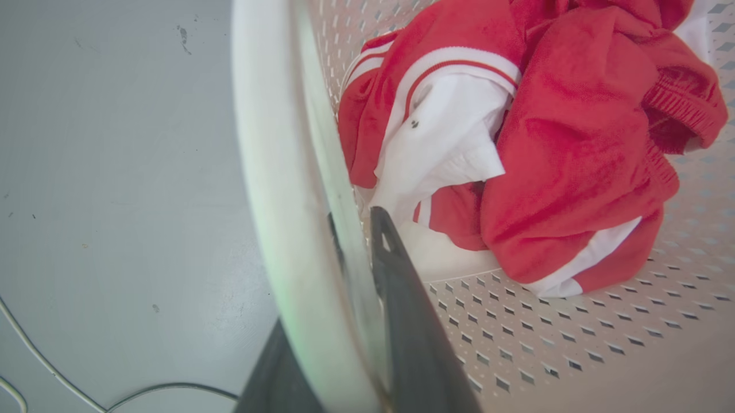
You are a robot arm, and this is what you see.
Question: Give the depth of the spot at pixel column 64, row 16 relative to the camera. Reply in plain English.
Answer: About 0.367 m from the camera.

